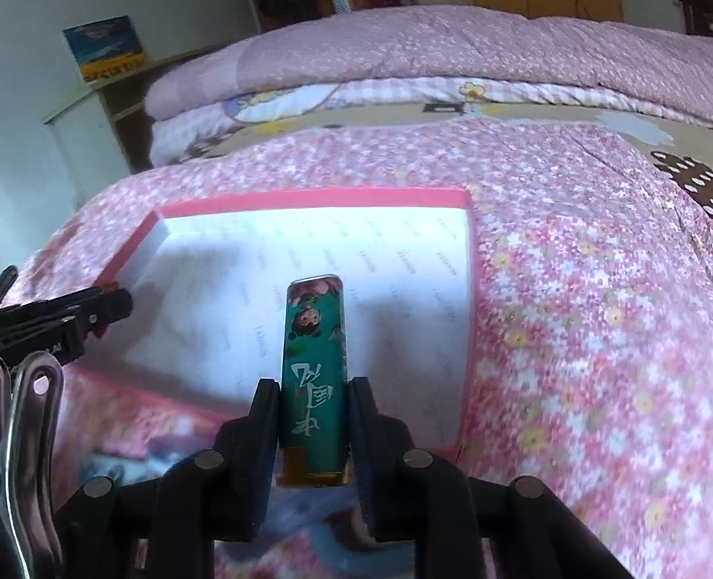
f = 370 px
camera distance: pixel (447, 433) less than pixel (428, 263)?
Yes

What is the true 3D distance from pixel (625, 208) to pixel (285, 245)?
31.3 centimeters

At what distance from the camera does pixel (625, 208) appear?
27.4 centimeters

Depth reading at pixel (214, 30)?
214.5 centimeters

